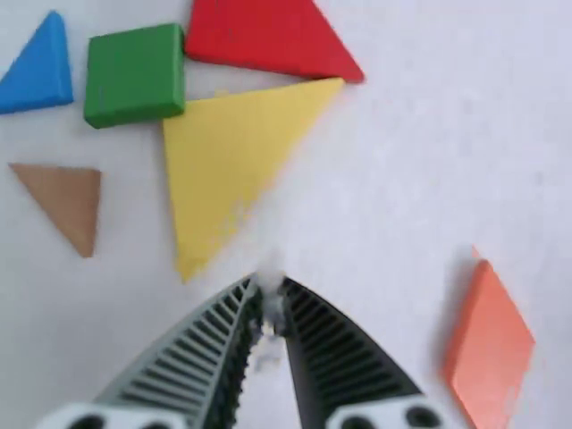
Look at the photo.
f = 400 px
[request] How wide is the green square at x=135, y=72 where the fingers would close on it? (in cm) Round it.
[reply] Looks like 4 centimetres.
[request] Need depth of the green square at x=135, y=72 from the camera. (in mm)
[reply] About 141 millimetres.
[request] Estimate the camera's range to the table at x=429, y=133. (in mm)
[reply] Close to 148 millimetres.
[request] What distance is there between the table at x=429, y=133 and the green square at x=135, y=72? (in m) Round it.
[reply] approx 0.11 metres
